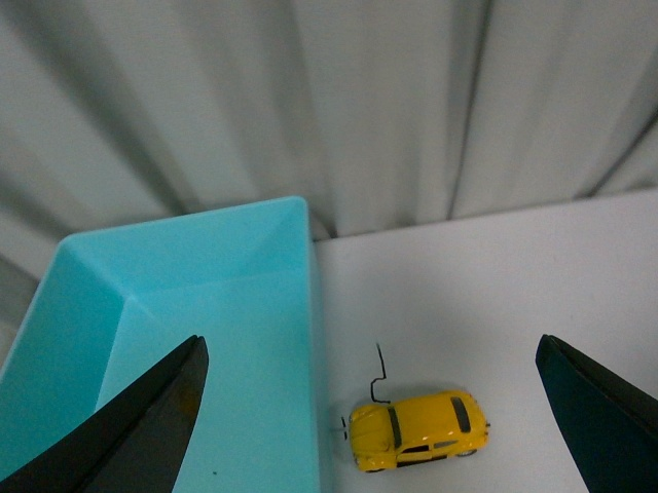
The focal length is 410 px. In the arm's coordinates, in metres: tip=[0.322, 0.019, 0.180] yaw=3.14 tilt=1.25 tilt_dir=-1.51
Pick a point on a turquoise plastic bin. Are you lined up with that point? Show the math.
Turquoise plastic bin: pixel (227, 276)
Where the gripper would land if lowered straight down: below the picture
Offset right in the picture ≈ -0.163 m
Offset up in the picture ≈ 0.227 m
Picture right, in the arm's axes = (cos(yaw), sin(yaw)) = (cos(3.14), sin(3.14)) = (-1.000, 0.002)
Picture up, in the arm's axes = (-sin(yaw), cos(yaw)) = (-0.002, -1.000)
Move = offset right · picture right + offset up · picture up = -0.163 · (-1.000, 0.002) + 0.227 · (-0.002, -1.000) = (0.163, -0.227) m
New position = tip + move = (0.322, 0.019) + (0.163, -0.227) = (0.485, -0.208) m
Distance to move = √(0.163² + (-0.227)²) = 0.279 m
Lined up (within 0.02 m)? 0.279 ≥ 0.02, so no
